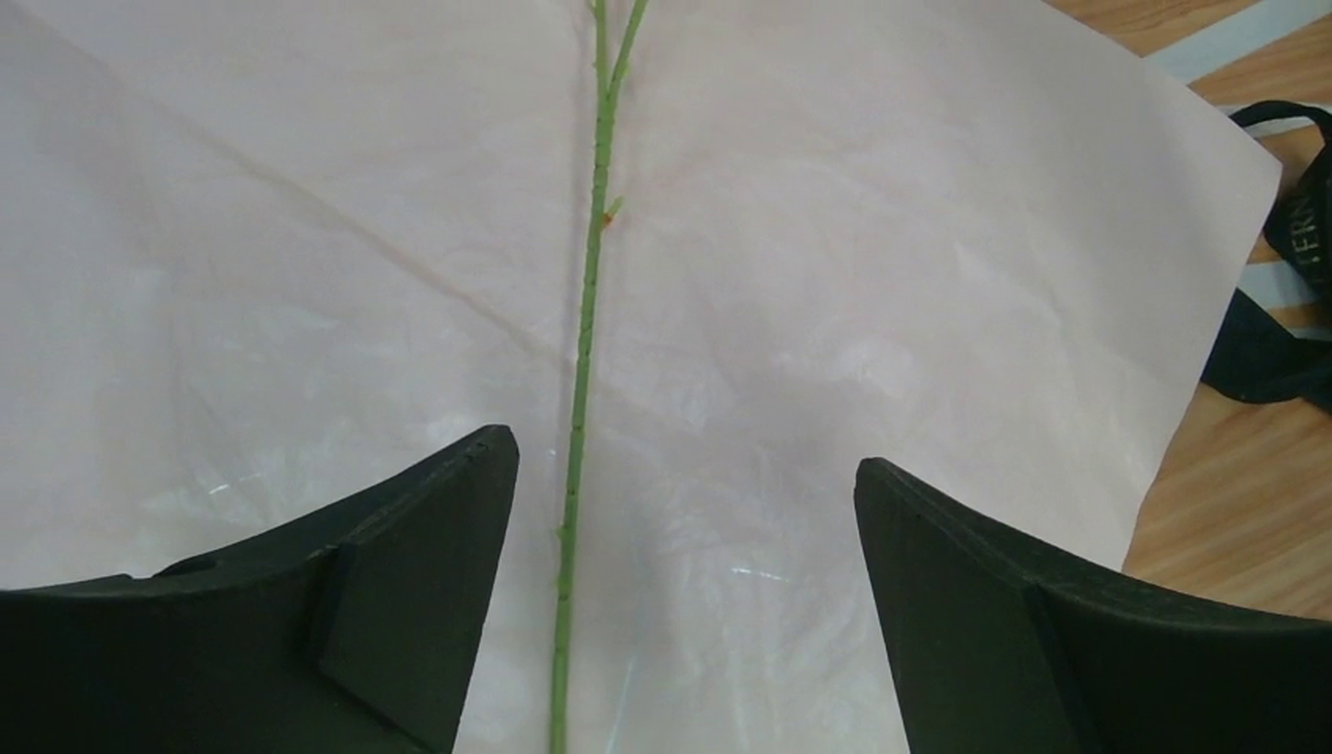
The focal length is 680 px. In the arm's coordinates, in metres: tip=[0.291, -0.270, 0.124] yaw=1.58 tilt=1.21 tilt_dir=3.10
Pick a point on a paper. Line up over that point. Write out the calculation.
Paper: pixel (932, 234)
Where the gripper would land: (634, 528)
Offset right in the image: about 0.128 m
Offset up in the image: about 0.135 m
Image right, in the arm's axes = (cos(yaw), sin(yaw)) = (cos(1.58), sin(1.58)) = (-0.009, 1.000)
Image up, in the arm's axes = (-sin(yaw), cos(yaw)) = (-1.000, -0.009)
Move = offset right * image right + offset up * image up = 0.128 * (-0.009, 1.000) + 0.135 * (-1.000, -0.009) = (-0.136, 0.127) m
Target = tip + move = (0.291, -0.270) + (-0.136, 0.127) = (0.155, -0.143) m
Length of the move = sqrt((-0.136)^2 + 0.127^2) = 0.186 m
Lined up to begin with (within 0.02 m)? 0.186 >= 0.02, so no
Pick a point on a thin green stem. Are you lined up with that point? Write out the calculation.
Thin green stem: pixel (608, 77)
Where the gripper would land: (634, 528)
Offset right in the image: about -0.021 m
Offset up in the image: about 0.196 m
Image right, in the arm's axes = (cos(yaw), sin(yaw)) = (cos(1.58), sin(1.58)) = (-0.009, 1.000)
Image up, in the arm's axes = (-sin(yaw), cos(yaw)) = (-1.000, -0.009)
Move = offset right * image right + offset up * image up = -0.021 * (-0.009, 1.000) + 0.196 * (-1.000, -0.009) = (-0.196, -0.023) m
Target = tip + move = (0.291, -0.270) + (-0.196, -0.023) = (0.095, -0.293) m
Length of the move = sqrt((-0.196)^2 + (-0.023)^2) = 0.197 m
Lined up (within 0.02 m)? 0.197 >= 0.02, so no
